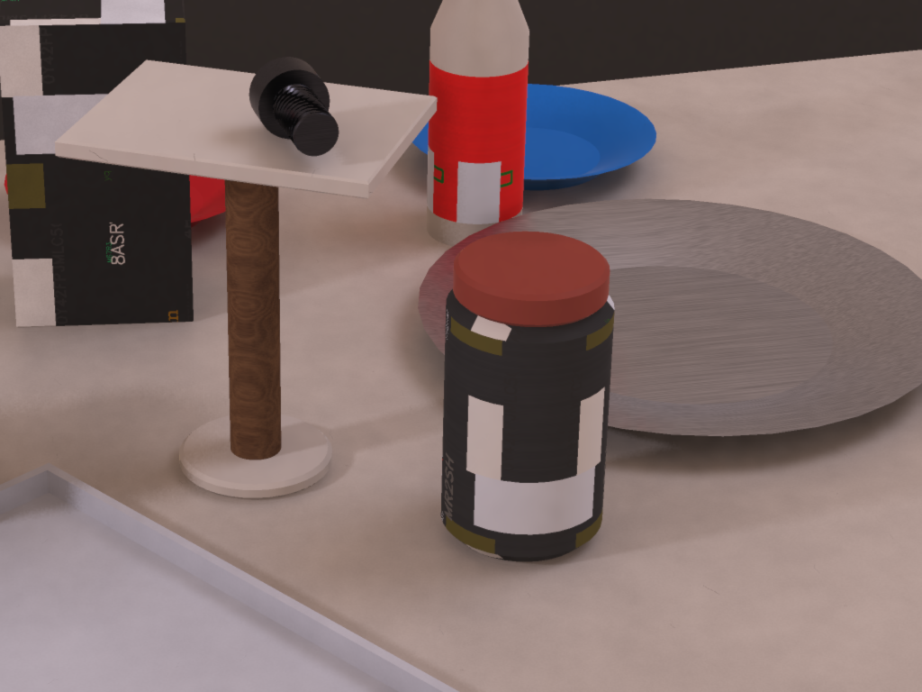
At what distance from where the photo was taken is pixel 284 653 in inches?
39.53

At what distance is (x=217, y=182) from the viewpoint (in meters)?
1.406

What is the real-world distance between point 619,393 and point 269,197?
0.734ft

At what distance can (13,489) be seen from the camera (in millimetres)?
1095

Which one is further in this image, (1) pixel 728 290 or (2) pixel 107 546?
(1) pixel 728 290

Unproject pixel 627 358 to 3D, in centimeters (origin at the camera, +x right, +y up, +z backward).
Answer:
(8.3, -0.6, -123.9)

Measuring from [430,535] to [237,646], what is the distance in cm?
12.1

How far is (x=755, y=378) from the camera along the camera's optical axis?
48.14 inches

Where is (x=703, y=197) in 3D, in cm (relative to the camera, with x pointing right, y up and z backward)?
(14.0, 8.5, -142.7)

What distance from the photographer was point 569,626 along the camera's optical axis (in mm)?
1032

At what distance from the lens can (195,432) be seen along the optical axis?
1153 millimetres

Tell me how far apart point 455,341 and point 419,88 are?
7.890 feet

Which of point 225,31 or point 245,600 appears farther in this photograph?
point 225,31

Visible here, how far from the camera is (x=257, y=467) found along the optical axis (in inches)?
44.35

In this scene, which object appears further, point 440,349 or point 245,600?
point 440,349

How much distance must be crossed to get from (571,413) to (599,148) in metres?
0.461

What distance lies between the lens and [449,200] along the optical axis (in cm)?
134.9

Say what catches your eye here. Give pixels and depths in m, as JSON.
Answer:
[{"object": "bolt", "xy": [294, 104], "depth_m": 1.020}]
